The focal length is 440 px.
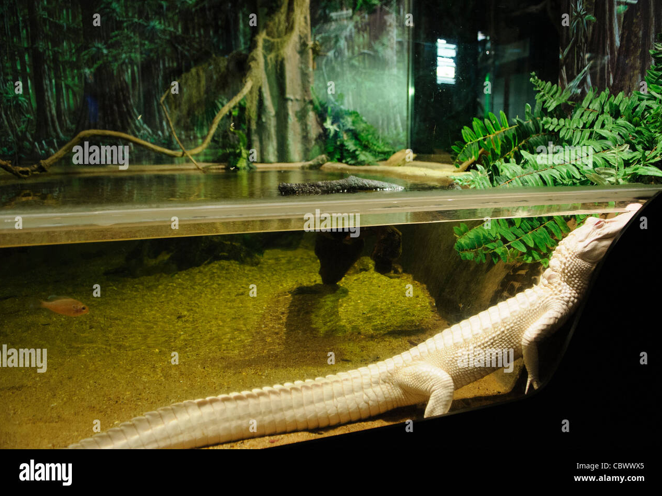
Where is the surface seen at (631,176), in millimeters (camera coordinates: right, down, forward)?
(1111, -264, 1629)

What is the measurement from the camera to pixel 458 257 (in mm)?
1296

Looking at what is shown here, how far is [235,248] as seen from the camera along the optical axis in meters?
1.06

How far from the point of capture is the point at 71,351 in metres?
1.06

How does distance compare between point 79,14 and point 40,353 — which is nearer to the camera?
point 40,353

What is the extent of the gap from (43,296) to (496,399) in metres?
1.21

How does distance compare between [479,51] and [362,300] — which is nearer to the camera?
[362,300]

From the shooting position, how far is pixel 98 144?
206 inches

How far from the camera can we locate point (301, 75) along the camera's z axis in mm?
5204

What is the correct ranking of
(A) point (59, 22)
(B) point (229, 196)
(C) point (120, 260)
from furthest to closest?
1. (A) point (59, 22)
2. (B) point (229, 196)
3. (C) point (120, 260)

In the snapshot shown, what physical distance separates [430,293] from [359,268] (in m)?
0.24

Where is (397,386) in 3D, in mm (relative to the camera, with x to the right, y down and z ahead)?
(192, 404, 1280)

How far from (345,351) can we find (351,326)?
7cm

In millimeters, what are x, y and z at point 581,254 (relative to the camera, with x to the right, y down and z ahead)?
(757, 19, 1332)

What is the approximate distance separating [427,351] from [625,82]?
76.6 inches

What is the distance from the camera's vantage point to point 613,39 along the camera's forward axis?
234cm

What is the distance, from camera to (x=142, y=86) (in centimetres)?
498

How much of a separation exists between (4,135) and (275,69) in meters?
2.94

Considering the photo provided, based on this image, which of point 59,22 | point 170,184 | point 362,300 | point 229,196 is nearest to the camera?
point 362,300

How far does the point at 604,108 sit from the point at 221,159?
12.9 ft

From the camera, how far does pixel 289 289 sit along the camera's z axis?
3.78 feet

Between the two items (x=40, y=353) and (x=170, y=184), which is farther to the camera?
(x=170, y=184)

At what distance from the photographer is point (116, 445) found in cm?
101
